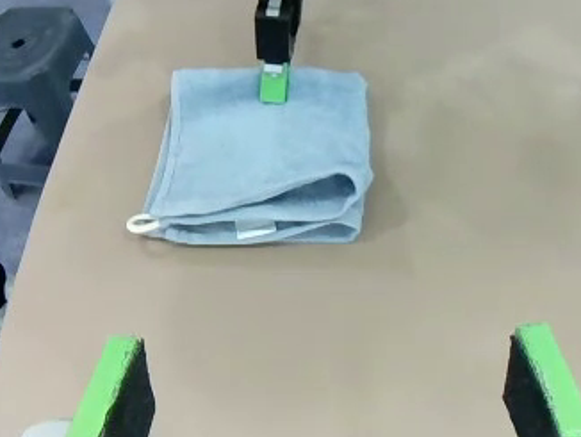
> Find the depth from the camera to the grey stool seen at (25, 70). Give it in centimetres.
133.8cm
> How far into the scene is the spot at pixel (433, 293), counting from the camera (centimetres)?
46.8cm
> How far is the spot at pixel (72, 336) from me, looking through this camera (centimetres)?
46.9cm
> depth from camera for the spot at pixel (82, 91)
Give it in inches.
24.5in
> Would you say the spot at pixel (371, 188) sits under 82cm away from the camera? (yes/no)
yes
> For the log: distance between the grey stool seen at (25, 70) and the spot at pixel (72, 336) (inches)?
41.5in
